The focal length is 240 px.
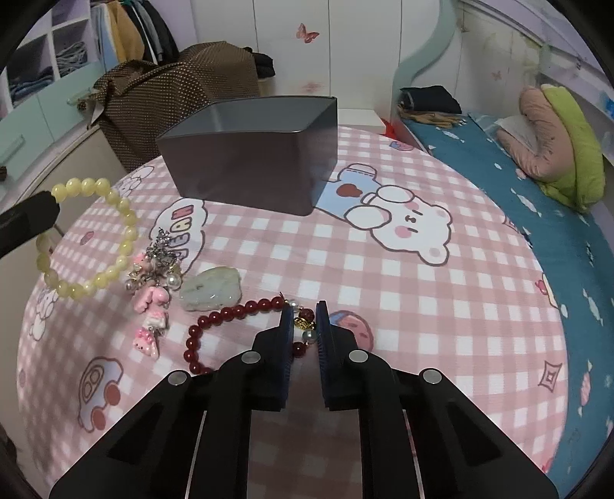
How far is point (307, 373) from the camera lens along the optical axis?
0.361 ft

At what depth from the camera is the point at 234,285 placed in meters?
0.143

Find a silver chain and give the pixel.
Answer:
(161, 250)

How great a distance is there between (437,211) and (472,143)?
1143 millimetres

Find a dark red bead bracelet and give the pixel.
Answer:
(230, 314)

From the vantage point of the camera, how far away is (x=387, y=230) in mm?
165

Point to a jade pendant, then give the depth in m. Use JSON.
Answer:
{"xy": [212, 288], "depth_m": 0.141}

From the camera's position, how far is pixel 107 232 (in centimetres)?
19.9

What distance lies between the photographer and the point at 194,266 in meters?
0.159

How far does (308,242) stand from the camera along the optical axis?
0.164 meters

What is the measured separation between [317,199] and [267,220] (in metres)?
0.043

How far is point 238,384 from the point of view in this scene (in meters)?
0.062

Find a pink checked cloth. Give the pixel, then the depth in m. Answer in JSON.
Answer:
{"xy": [422, 288], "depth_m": 0.134}

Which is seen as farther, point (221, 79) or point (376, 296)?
point (221, 79)

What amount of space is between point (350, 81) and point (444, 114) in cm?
56.9

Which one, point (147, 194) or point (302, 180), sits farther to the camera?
point (147, 194)

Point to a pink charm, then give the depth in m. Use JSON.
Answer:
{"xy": [157, 295], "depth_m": 0.140}

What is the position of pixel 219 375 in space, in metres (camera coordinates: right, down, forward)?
(-0.026, 0.038, 0.065)

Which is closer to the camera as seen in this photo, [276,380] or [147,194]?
[276,380]

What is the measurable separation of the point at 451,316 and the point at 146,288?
20.6 centimetres

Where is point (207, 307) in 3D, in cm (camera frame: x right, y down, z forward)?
(-5.7, 3.2, 13.4)

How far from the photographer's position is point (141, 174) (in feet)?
0.889
